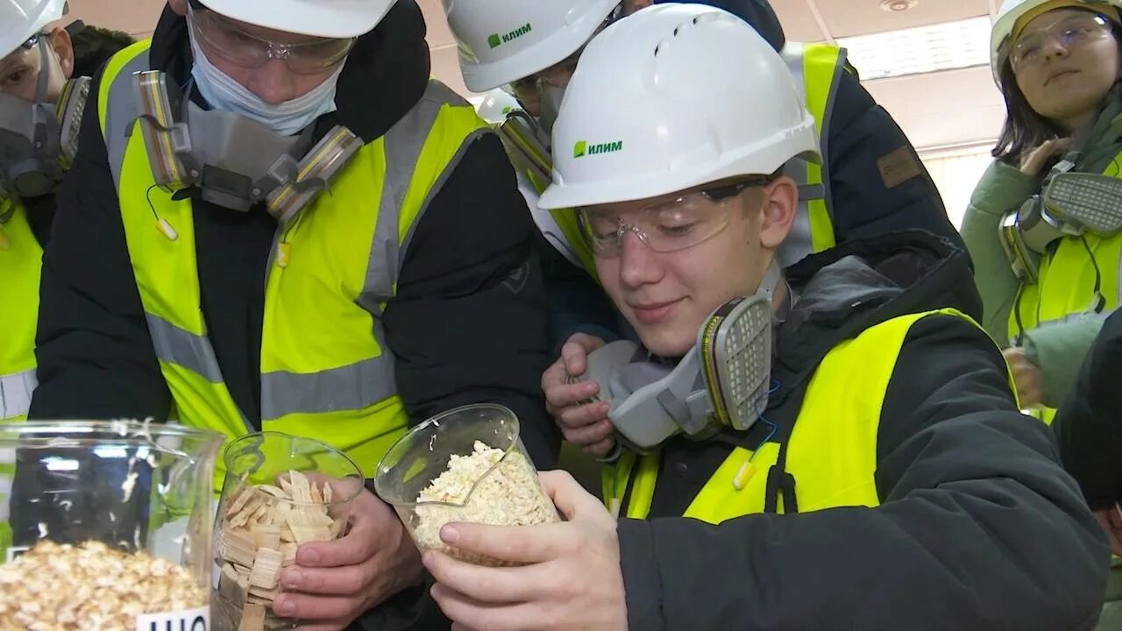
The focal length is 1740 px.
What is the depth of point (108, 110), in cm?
154.4
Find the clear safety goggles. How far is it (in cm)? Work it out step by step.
Position in the image: (664, 220)
Endpoints: (585, 238), (770, 180)
Span in pixels = √((770 − 585)² + (238 − 180)²) = 194 px
Physical span ≈ 15.8 cm
Depth = focal length × physical span ÷ span in pixels = 1740 × 15.8 ÷ 194 = 141.7 cm
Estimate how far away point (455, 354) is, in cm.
147.6
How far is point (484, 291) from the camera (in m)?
1.509
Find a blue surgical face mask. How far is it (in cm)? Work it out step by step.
Position in the image: (253, 103)
Endpoints: (191, 74), (335, 110)
Span in pixels = √((335 − 191)² + (110 − 74)²) = 148 px
Physical span ≈ 12.5 cm
Depth = focal length × physical span ÷ span in pixels = 1740 × 12.5 ÷ 148 = 147.0 cm
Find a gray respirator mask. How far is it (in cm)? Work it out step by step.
Position in the image: (233, 152)
Endpoints: (139, 123), (328, 180)
Span in pixels = √((328 − 139)² + (180 − 123)²) = 197 px
Physical span ≈ 16.2 cm
Depth = focal length × physical span ÷ span in pixels = 1740 × 16.2 ÷ 197 = 143.1 cm
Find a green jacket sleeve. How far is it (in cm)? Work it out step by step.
Position in the image: (988, 244)
Endpoints: (992, 336), (997, 160)
Span in pixels = √((997 − 992)² + (336 − 160)²) = 176 px
Physical span ≈ 25.3 cm
Depth = focal length × physical span ÷ span in pixels = 1740 × 25.3 ÷ 176 = 250.1 cm
